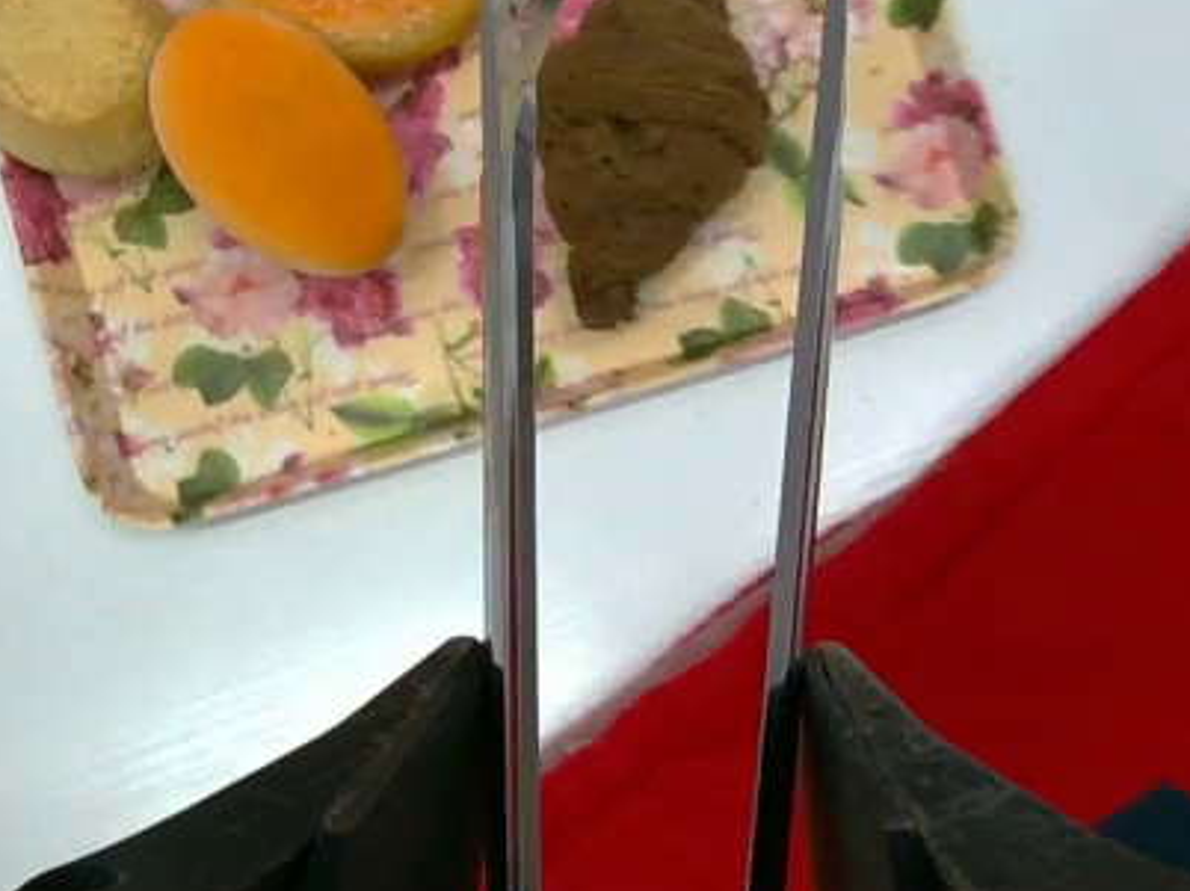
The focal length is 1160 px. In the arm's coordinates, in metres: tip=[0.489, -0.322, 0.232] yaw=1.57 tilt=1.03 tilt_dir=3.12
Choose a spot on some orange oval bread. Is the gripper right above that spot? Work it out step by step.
Orange oval bread: at (273, 137)
Spot straight below the gripper: (657, 672)
Offset right in the image ~ -0.105 m
Offset up in the image ~ 0.145 m
Image right, in the arm's axes = (cos(yaw), sin(yaw)) = (cos(1.57), sin(1.57)) = (0.001, 1.000)
Image up, in the arm's axes = (-sin(yaw), cos(yaw)) = (-1.000, 0.001)
Move = offset right * image right + offset up * image up = -0.105 * (0.001, 1.000) + 0.145 * (-1.000, 0.001) = (-0.145, -0.105) m
Target = tip + move = (0.489, -0.322) + (-0.145, -0.105) = (0.344, -0.427) m
Length of the move = sqrt((-0.145)**2 + (-0.105)**2) = 0.179 m
Lined up (within 0.02 m)? 0.179 >= 0.02, so no
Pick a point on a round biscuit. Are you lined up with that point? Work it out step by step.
Round biscuit: at (57, 57)
Spot straight below the gripper: (657, 672)
Offset right in the image ~ -0.169 m
Offset up in the image ~ 0.173 m
Image right, in the arm's axes = (cos(yaw), sin(yaw)) = (cos(1.57), sin(1.57)) = (0.001, 1.000)
Image up, in the arm's axes = (-sin(yaw), cos(yaw)) = (-1.000, 0.001)
Move = offset right * image right + offset up * image up = -0.169 * (0.001, 1.000) + 0.173 * (-1.000, 0.001) = (-0.173, -0.169) m
Target = tip + move = (0.489, -0.322) + (-0.173, -0.169) = (0.316, -0.491) m
Length of the move = sqrt((-0.173)**2 + (-0.169)**2) = 0.242 m
Lined up (within 0.02 m)? 0.242 >= 0.02, so no
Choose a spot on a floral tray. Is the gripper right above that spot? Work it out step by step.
Floral tray: at (427, 353)
Spot straight below the gripper: (657, 672)
Offset right in the image ~ -0.071 m
Offset up in the image ~ 0.098 m
Image right, in the arm's axes = (cos(yaw), sin(yaw)) = (cos(1.57), sin(1.57)) = (0.001, 1.000)
Image up, in the arm's axes = (-sin(yaw), cos(yaw)) = (-1.000, 0.001)
Move = offset right * image right + offset up * image up = -0.071 * (0.001, 1.000) + 0.098 * (-1.000, 0.001) = (-0.098, -0.071) m
Target = tip + move = (0.489, -0.322) + (-0.098, -0.071) = (0.391, -0.393) m
Length of the move = sqrt((-0.098)**2 + (-0.071)**2) = 0.121 m
Lined up (within 0.02 m)? 0.121 >= 0.02, so no
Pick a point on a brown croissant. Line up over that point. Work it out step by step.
Brown croissant: at (652, 116)
Spot straight below the gripper: (657, 672)
Offset right in the image ~ 0.000 m
Offset up in the image ~ 0.151 m
Image right, in the arm's axes = (cos(yaw), sin(yaw)) = (cos(1.57), sin(1.57)) = (0.001, 1.000)
Image up, in the arm's axes = (-sin(yaw), cos(yaw)) = (-1.000, 0.001)
Move = offset right * image right + offset up * image up = 0.000 * (0.001, 1.000) + 0.151 * (-1.000, 0.001) = (-0.151, 0.000) m
Target = tip + move = (0.489, -0.322) + (-0.151, 0.000) = (0.338, -0.322) m
Length of the move = sqrt((-0.151)**2 + 0.000**2) = 0.151 m
Already lined up (within 0.02 m)? 0.151 >= 0.02, so no
